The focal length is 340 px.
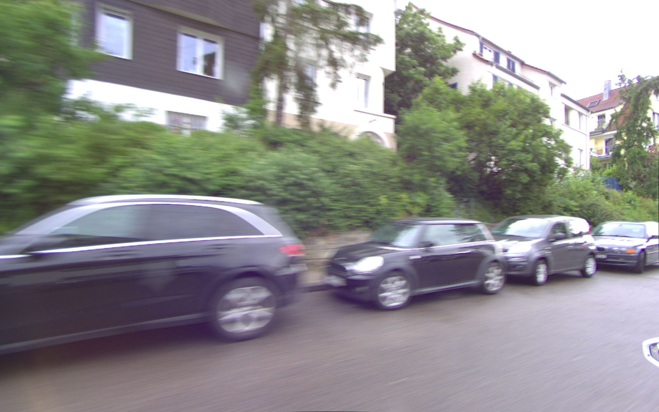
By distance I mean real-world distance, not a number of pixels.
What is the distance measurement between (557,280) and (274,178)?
276 inches

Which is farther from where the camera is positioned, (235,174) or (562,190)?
(562,190)

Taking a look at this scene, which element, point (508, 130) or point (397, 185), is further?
point (508, 130)

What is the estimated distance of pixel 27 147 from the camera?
560 centimetres

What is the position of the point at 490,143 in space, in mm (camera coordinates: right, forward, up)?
(6469, 13793, 2539)

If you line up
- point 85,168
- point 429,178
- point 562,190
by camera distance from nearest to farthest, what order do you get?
1. point 85,168
2. point 429,178
3. point 562,190

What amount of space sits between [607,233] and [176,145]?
12.3 metres

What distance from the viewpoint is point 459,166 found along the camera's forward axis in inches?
544

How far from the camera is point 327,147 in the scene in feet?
33.9

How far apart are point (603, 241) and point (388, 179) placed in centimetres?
643

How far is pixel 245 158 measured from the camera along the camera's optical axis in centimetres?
829

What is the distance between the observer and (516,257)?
24.4ft

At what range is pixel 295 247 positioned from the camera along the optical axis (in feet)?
14.7

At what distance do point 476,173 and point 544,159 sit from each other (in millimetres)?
2799

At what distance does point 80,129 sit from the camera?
6.18 m

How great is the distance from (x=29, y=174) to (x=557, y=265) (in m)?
11.0

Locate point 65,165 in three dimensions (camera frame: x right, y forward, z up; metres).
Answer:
(-4.75, 6.02, 0.74)

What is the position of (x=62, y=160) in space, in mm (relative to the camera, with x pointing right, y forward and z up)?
(-4962, 6232, 859)

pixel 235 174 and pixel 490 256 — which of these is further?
pixel 235 174

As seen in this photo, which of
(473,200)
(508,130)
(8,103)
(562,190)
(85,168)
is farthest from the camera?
(562,190)

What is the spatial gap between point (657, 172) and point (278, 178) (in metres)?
30.7

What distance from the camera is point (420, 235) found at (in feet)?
19.1

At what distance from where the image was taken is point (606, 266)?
10.1 metres
